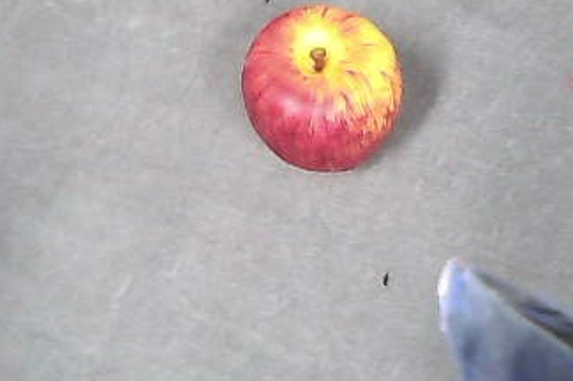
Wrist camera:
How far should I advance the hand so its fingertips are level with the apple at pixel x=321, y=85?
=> About 20.8 cm along the axis.
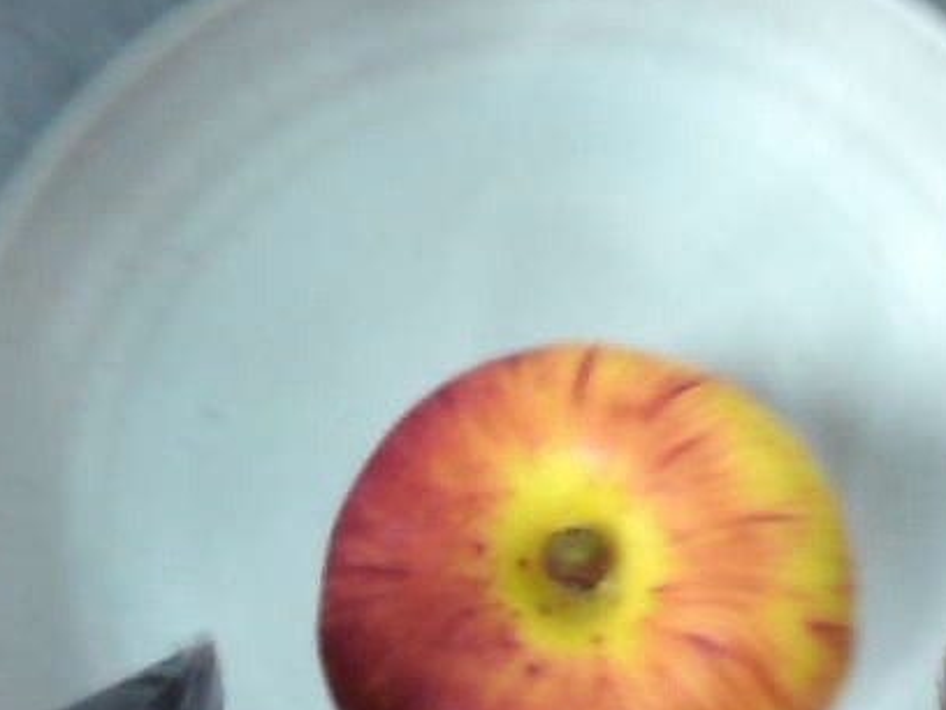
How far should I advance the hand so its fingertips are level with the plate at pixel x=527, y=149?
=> About 9.7 cm along the axis.
